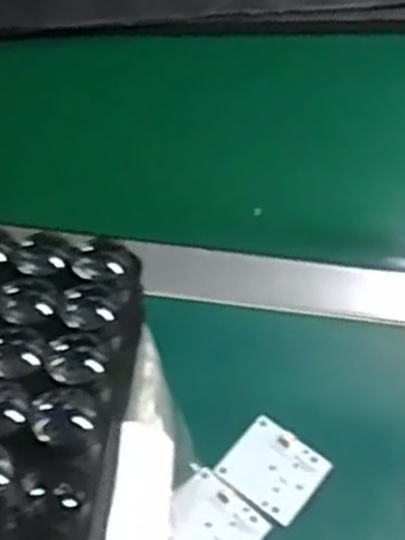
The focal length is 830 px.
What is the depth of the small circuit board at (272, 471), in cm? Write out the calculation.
Edges: (236, 441), (310, 499)
Actual span ≈ 5.0 cm
Span in the image = √((310 - 236)² + (499 - 441)²) = 94 px
Distance = focal length · actual span / span in the image = 830 · 5.0 / 94 = 44.1 cm
